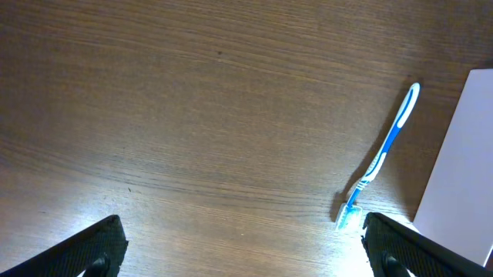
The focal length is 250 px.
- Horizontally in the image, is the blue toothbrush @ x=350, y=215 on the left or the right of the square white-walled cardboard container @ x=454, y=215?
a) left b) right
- a
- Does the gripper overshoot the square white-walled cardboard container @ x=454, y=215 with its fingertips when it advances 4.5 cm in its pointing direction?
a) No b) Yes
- a
